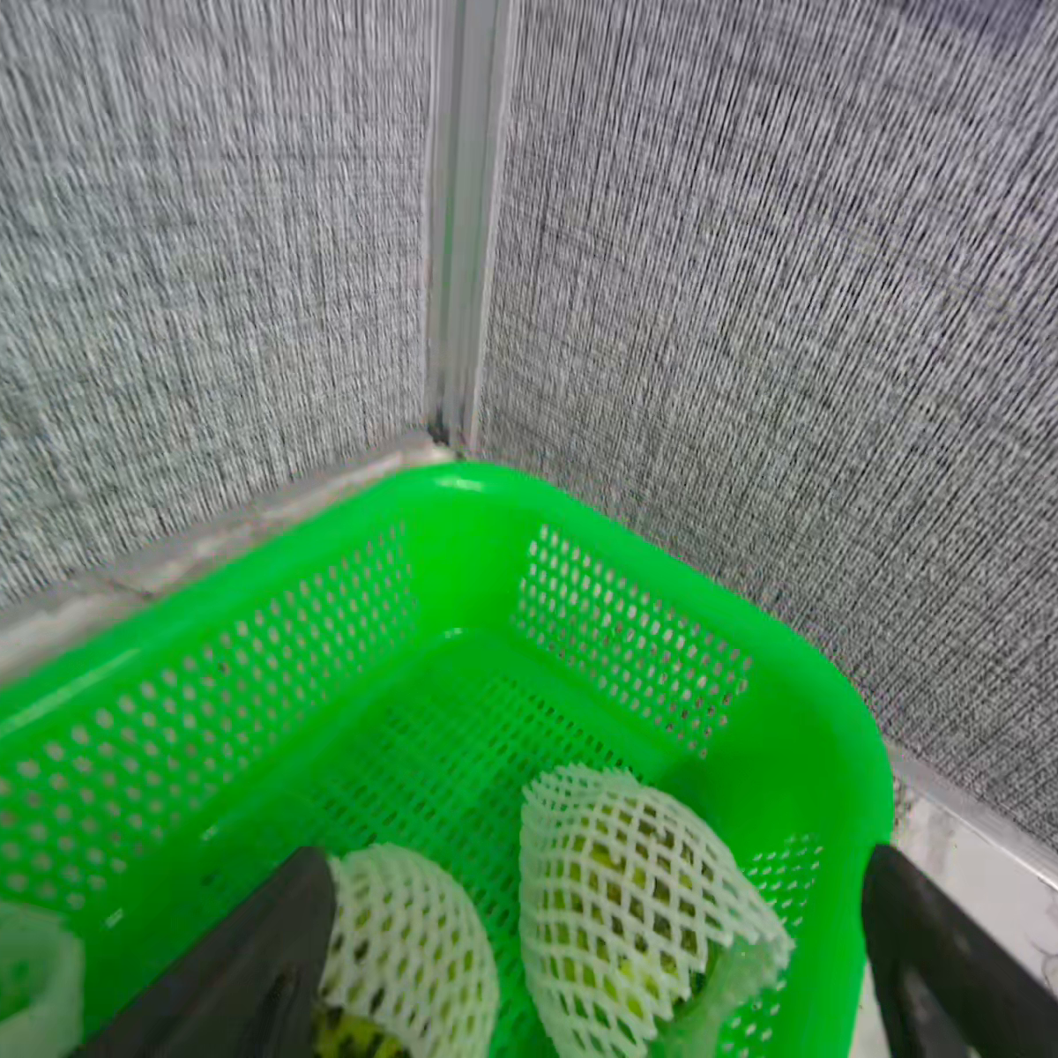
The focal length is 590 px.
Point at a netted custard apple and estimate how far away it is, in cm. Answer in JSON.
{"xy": [625, 906], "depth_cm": 18.7}
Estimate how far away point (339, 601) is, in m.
0.277
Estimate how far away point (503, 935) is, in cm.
24.5
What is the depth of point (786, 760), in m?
0.274
